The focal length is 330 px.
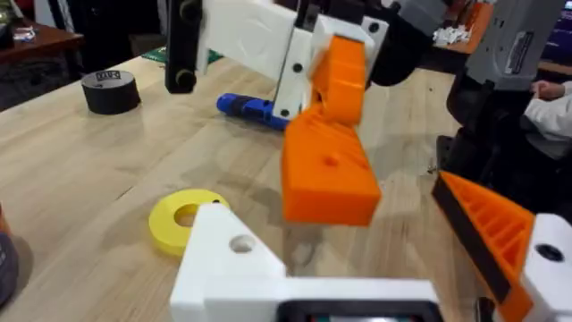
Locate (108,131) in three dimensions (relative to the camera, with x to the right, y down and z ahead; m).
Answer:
(-0.280, -0.053, 0.521)

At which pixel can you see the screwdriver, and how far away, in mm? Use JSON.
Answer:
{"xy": [246, 106], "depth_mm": 557}

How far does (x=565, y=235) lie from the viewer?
14.7 centimetres

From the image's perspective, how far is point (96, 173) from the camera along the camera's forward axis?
43.3 cm

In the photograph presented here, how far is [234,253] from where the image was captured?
0.417ft

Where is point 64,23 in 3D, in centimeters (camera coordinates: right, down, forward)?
(-124.4, -79.9, 185.0)

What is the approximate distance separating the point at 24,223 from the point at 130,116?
0.834ft

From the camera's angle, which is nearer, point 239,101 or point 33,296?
point 33,296

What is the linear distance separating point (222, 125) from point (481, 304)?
436 millimetres

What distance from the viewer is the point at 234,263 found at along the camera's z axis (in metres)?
0.123

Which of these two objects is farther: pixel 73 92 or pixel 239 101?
pixel 73 92

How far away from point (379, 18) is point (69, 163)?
1.423 feet

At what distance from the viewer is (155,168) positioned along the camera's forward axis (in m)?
0.452

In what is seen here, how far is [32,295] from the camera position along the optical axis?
0.957 ft

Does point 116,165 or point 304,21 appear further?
point 116,165

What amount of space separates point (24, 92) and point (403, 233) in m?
2.997

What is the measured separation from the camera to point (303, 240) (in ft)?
1.213

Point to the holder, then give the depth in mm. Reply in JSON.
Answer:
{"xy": [228, 269], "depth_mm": 120}

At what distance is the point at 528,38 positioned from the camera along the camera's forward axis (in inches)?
13.48

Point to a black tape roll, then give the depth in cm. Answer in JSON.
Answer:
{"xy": [110, 89], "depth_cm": 54.0}
